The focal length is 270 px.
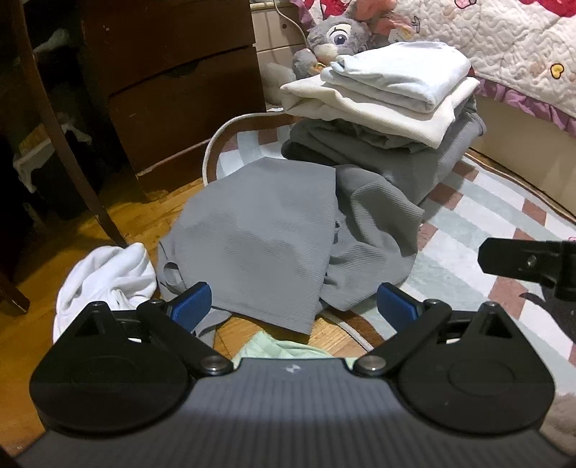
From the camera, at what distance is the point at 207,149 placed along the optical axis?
50.1cm

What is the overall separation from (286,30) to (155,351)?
34.30 inches

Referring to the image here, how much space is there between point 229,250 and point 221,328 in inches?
4.29

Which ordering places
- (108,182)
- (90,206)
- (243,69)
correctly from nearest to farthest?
(90,206)
(243,69)
(108,182)

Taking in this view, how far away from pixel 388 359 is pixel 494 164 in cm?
72.5

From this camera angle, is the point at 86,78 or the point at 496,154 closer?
the point at 86,78

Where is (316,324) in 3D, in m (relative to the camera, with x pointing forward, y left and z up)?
(0.345, -0.033, -0.121)

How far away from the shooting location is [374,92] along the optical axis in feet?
1.06

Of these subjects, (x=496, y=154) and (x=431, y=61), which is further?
(x=496, y=154)

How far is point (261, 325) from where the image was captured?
0.34m

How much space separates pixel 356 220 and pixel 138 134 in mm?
419

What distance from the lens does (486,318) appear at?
7.6 cm

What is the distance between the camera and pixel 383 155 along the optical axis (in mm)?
361

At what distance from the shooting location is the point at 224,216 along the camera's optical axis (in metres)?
0.40

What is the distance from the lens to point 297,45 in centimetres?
70.0

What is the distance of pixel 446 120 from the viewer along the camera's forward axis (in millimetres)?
277

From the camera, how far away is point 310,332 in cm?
31.6

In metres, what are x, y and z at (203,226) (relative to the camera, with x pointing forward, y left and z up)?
(0.398, 0.132, 0.009)

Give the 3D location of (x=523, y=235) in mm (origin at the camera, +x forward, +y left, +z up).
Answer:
(383, -445, -6)

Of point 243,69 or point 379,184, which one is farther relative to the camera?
point 243,69

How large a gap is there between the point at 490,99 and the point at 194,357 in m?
0.75

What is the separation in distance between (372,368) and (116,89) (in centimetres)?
51.8

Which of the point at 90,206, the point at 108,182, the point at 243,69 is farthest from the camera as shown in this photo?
the point at 108,182
